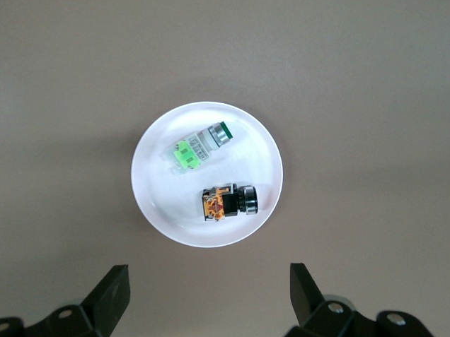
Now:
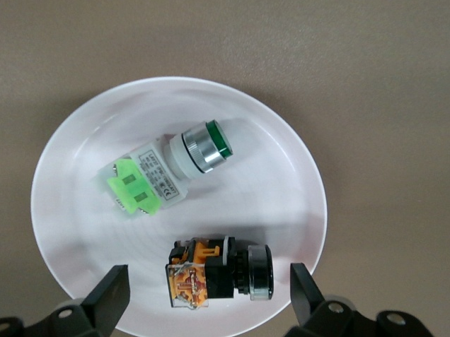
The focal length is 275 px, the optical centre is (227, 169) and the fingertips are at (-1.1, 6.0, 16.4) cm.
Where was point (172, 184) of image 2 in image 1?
[205, 152]
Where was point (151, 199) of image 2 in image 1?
[194, 160]
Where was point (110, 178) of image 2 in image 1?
[174, 151]
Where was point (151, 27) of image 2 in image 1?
[187, 78]
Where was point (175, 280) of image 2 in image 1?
[207, 205]
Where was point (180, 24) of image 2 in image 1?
[203, 76]
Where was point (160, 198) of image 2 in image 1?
[199, 160]
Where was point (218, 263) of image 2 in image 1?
[229, 193]
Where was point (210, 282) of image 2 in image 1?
[225, 203]
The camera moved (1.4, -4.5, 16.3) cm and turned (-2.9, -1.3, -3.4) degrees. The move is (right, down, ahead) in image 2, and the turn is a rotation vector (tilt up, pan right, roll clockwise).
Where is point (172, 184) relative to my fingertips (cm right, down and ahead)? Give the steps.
Match in image 1: (205, 152)
Lens distortion: small
Corrected for the turn = (205, 152) rotated by (2.9, 1.3, 3.4) degrees = (213, 137)
Parallax in y = 137 - 184 = -47 px
Pixels from centre = 137 - 169 = -32 px
Depth = (focal length × move down - pixels from centre × move ahead) / parallax = (275 × (-4.5) - (-32) × 16.3) / (-47) = (-1237.5 - (-521.6)) / (-47) = -715.9 / (-47) = 15.2 cm
Right of the camera = (x - centre x) × depth / focal length = (172 - 227) × 15.2 / 275 = -3.0 cm
Down from the camera = (y - centre y) × depth / focal length = (184 - 169) × 15.2 / 275 = 0.8 cm
From the fingertips = (right, down, depth) - fingertips = (-3.0, 0.8, 15.2) - (-1.1, 6.0, 16.4) = (-1.9, -5.2, -1.2) cm
Is that point where the fingertips would close? no
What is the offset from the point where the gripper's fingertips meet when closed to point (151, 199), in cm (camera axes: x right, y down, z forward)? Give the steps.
Match in image 1: (194, 160)
Lens distortion: small
Corrected for the turn = (194, 160) rotated by (2.9, 1.3, 3.4) degrees = (201, 144)
Parallax in y = 144 - 199 = -55 px
Pixels from centre = 144 - 169 = -25 px
Depth = (focal length × move down - pixels from centre × move ahead) / parallax = (275 × (-4.5) - (-25) × 16.3) / (-55) = (-1237.5 - (-407.5)) / (-55) = -830 / (-55) = 15.1 cm
Right of the camera = (x - centre x) × depth / focal length = (151 - 227) × 15.1 / 275 = -4.2 cm
Down from the camera = (y - centre y) × depth / focal length = (199 - 169) × 15.1 / 275 = 1.6 cm
From the fingertips = (right, down, depth) - fingertips = (-4.2, 1.6, 15.1) - (-1.1, 6.0, 16.4) = (-3.1, -4.4, -1.3) cm
Is that point where the fingertips would close? no
